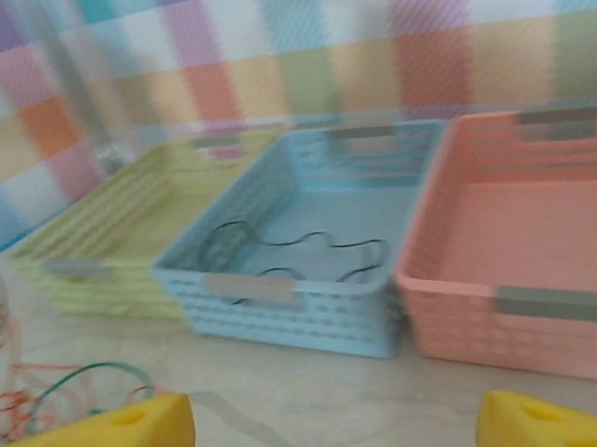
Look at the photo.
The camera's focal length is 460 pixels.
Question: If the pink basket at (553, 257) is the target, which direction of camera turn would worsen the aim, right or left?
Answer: left

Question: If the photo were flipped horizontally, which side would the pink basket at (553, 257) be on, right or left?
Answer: left

